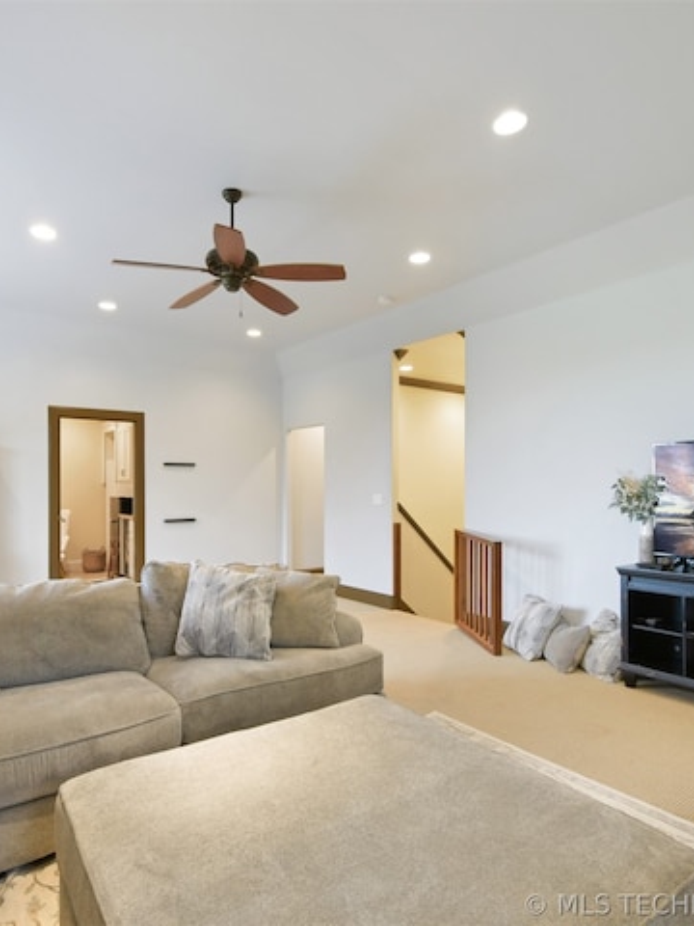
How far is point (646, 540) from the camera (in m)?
3.809
